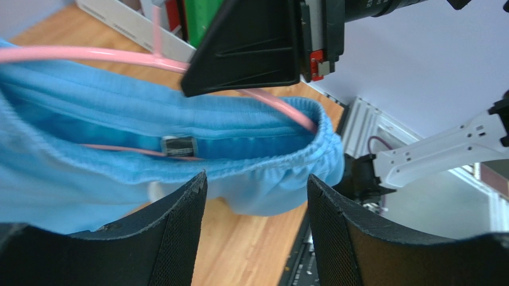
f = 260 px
The waistband at (x=238, y=134), left or right of the fingertips, and how much? Answer: 0.6 in to the left
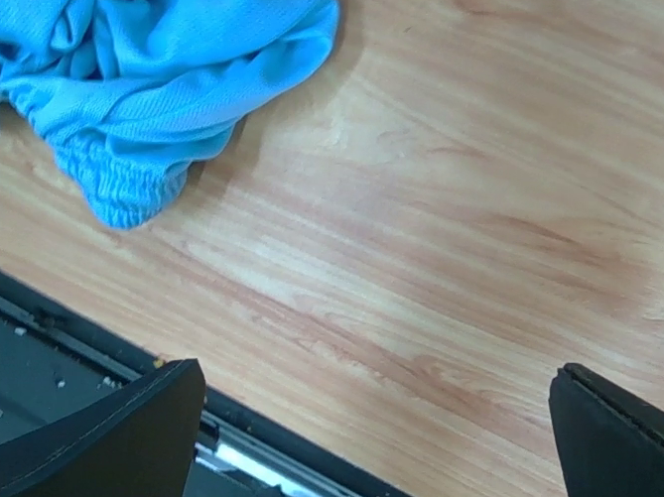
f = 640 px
The gathered waistband at (x=119, y=186), left or right of the fingertips, and how much? Answer: 5.1 in to the left
